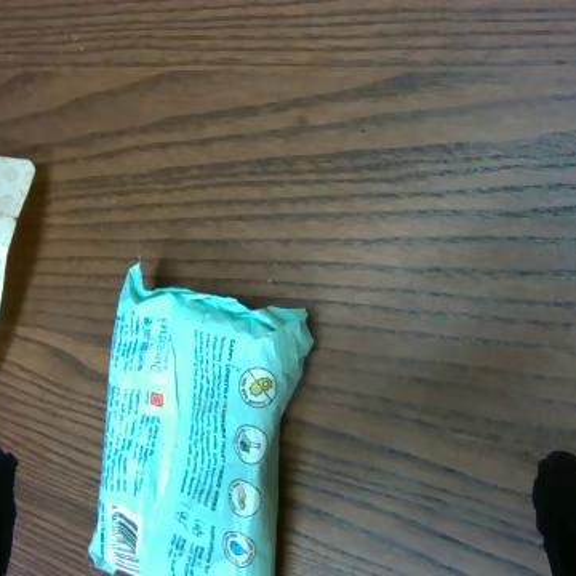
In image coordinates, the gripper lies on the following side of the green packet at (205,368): right.
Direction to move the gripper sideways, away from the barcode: right.
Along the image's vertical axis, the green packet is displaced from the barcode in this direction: up.
